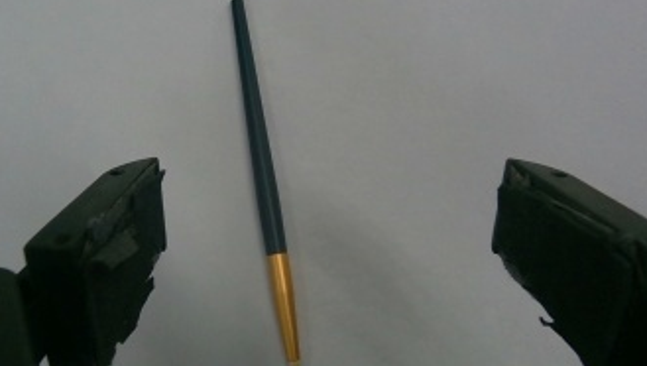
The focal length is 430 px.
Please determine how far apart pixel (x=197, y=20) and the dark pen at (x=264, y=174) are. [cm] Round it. 7 centimetres
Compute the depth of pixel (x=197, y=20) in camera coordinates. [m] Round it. 0.17 metres
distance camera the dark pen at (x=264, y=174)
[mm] 160 millimetres
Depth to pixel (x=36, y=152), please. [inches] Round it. 6 inches
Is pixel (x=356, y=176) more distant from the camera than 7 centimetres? yes
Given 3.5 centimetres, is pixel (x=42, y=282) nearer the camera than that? no
